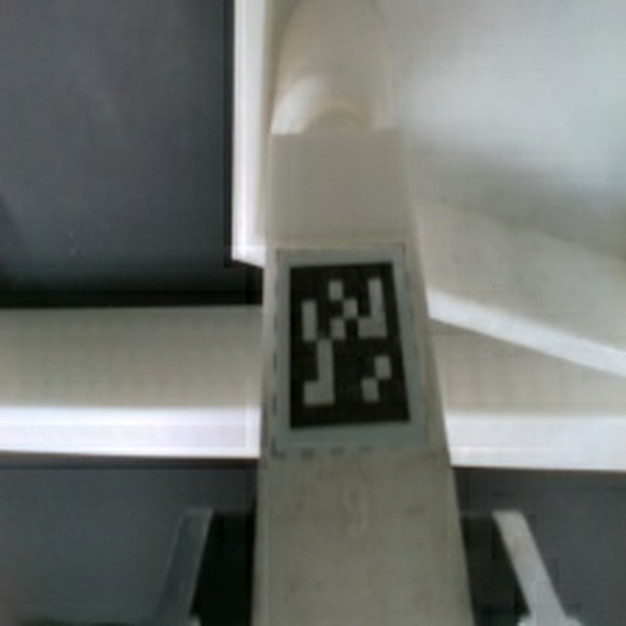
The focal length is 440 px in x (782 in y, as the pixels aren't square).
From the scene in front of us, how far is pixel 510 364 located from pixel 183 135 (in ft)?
0.422

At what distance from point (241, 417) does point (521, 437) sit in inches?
4.17

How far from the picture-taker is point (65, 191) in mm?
172

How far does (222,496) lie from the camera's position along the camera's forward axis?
0.267m

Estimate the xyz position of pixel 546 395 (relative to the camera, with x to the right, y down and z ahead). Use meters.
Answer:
(0.083, 0.018, 0.161)

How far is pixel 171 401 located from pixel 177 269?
0.102 ft

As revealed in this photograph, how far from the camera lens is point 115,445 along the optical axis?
0.615 feet

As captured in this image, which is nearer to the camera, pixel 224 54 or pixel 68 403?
pixel 224 54

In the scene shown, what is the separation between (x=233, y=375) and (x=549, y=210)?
0.402 ft

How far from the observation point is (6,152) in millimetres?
166

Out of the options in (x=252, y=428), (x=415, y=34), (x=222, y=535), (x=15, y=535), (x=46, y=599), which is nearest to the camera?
(x=222, y=535)

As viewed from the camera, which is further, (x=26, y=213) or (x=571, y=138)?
(x=26, y=213)

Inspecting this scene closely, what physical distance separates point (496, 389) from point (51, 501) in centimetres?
27.7

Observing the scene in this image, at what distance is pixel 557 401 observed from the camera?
0.159 meters

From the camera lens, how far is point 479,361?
6.64 inches

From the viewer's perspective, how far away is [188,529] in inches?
3.31

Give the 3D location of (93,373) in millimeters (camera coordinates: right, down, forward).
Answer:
(-95, 15, 187)

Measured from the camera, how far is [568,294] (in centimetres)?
14.4

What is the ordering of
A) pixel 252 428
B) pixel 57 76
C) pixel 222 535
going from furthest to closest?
1. pixel 252 428
2. pixel 57 76
3. pixel 222 535

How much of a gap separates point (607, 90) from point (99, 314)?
0.201m

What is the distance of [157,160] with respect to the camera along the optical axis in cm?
16.1

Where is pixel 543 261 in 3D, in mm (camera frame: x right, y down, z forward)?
(76, -9, 149)

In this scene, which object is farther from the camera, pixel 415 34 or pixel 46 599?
pixel 46 599
